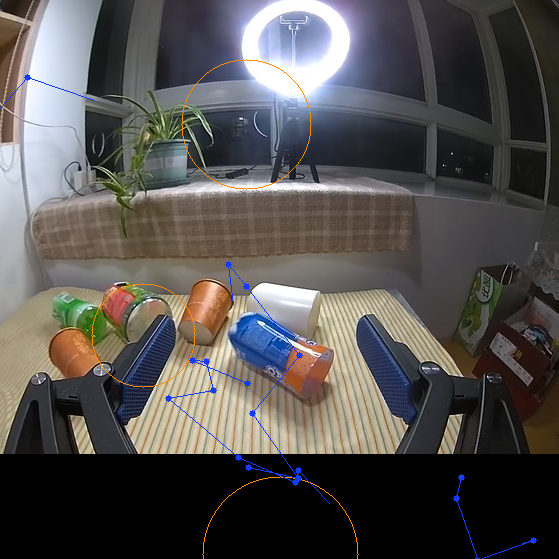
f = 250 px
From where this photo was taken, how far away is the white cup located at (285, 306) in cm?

32.1 cm

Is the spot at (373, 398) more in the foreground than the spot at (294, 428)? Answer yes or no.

no

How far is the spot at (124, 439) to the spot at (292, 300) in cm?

29.9 cm

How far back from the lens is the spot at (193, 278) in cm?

49.0 cm

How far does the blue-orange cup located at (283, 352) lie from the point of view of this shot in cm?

24.1 cm

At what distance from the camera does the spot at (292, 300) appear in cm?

32.5 cm

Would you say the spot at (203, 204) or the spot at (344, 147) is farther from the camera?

the spot at (344, 147)

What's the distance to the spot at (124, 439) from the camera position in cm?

3.6 cm

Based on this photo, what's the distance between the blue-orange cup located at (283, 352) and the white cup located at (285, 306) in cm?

8.5 cm

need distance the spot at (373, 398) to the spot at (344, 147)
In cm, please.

117.6 cm

